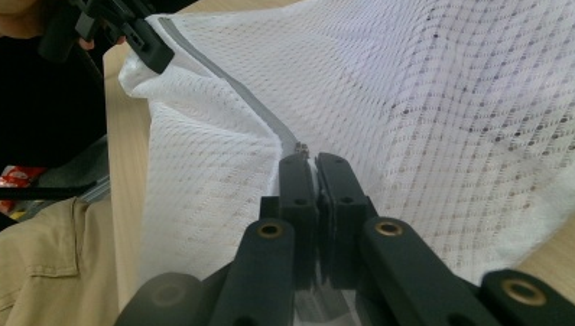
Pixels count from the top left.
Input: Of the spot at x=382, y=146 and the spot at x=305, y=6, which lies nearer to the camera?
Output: The spot at x=382, y=146.
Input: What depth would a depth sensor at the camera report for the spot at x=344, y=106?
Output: Around 214 mm.
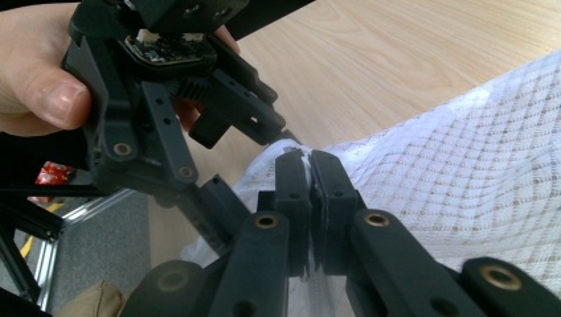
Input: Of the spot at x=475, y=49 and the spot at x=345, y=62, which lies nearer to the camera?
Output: The spot at x=475, y=49.
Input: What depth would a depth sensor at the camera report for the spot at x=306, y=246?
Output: Around 77 mm.
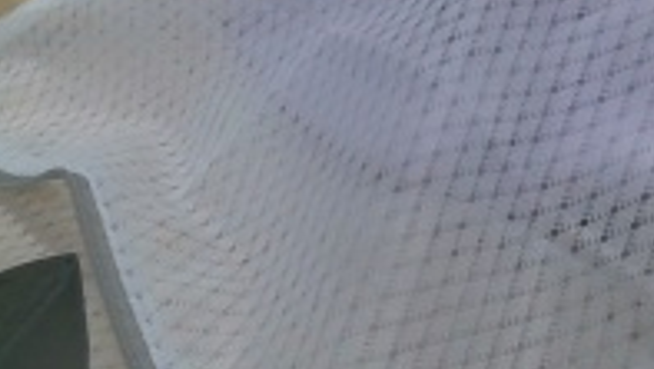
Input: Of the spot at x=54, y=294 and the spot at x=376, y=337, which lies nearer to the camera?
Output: The spot at x=54, y=294.
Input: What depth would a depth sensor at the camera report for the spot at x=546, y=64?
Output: Around 195 mm.
